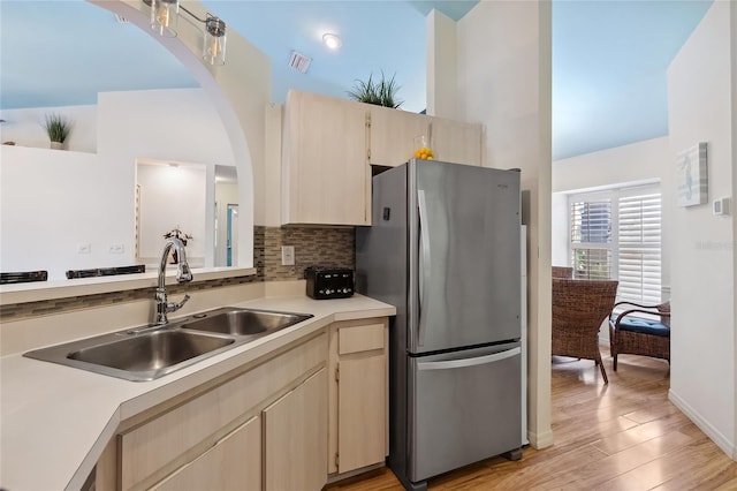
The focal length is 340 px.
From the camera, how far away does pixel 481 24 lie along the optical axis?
102 inches

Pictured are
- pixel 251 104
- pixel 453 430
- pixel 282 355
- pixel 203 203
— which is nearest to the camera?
pixel 282 355

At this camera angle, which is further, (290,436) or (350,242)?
(350,242)

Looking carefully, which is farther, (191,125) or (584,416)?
(191,125)

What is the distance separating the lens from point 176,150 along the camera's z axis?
3832 mm

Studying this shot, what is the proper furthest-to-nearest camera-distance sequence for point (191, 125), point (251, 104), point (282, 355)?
point (191, 125), point (251, 104), point (282, 355)

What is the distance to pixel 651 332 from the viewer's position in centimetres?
330

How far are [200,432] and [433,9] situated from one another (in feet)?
10.3

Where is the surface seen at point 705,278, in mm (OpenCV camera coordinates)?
(2287, 223, 2281)

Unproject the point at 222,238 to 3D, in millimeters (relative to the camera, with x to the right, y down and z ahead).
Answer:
(-2508, -129, 5785)

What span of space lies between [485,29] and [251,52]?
1.73 metres

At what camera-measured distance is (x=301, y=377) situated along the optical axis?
4.78ft

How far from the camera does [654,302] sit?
4.06 metres

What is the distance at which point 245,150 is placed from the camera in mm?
2092

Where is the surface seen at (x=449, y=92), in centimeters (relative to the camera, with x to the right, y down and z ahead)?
(68, -127, 280)

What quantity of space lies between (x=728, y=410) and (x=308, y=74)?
170 inches

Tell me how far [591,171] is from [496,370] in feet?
13.1

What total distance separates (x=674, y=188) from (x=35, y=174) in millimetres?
6111

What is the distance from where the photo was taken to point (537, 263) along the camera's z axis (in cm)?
211

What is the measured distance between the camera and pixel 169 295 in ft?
5.15

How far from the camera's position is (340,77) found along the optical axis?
366 centimetres

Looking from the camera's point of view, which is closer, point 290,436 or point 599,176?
point 290,436

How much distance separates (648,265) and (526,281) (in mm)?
3151
